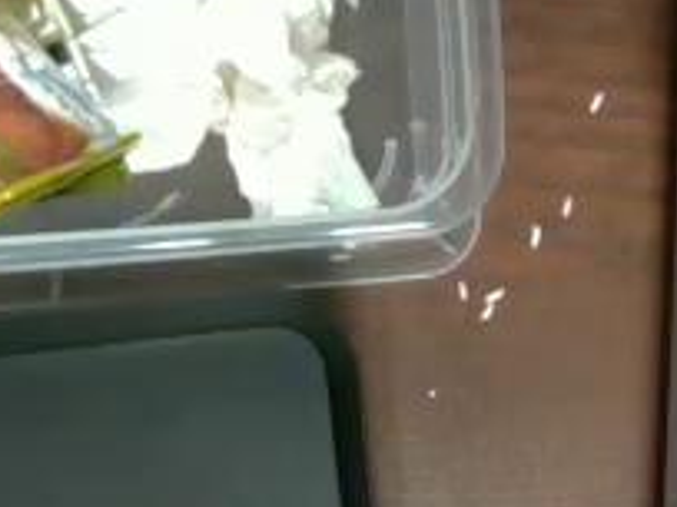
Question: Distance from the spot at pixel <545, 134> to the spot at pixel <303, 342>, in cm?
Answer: 9.5 centimeters.

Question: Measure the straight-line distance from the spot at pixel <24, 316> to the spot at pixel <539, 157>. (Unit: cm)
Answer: 15.3 centimeters.

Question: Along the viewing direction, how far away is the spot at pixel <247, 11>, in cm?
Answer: 28.5 centimeters.

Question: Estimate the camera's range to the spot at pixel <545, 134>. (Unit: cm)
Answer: 32.3 centimeters.

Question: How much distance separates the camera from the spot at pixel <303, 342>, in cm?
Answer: 31.7 centimeters.

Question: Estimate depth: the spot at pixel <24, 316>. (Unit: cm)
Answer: 32.1 centimeters.

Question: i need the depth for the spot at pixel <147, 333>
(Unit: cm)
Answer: 31.9 centimeters.

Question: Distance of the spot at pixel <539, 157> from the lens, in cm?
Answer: 32.3 centimeters.

